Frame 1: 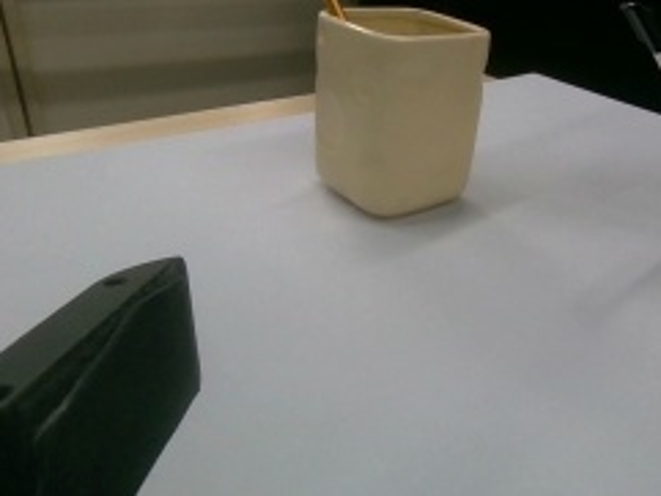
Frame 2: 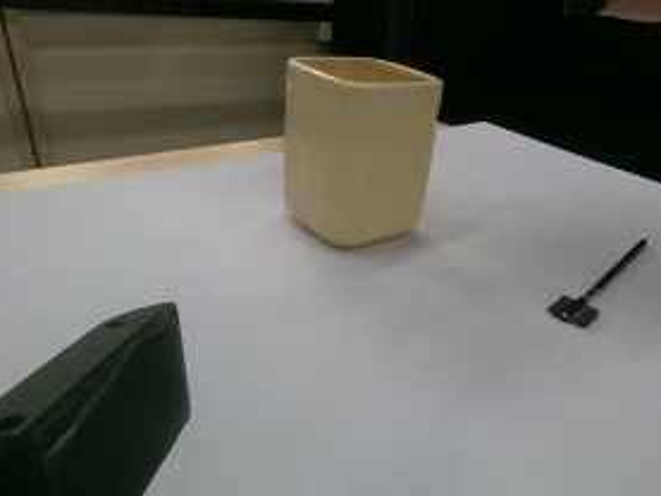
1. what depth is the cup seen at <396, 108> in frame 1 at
It's 32.5cm away.
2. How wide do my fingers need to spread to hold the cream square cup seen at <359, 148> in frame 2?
Something like 9.8cm.
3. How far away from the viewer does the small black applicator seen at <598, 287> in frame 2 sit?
Close to 34.7cm.
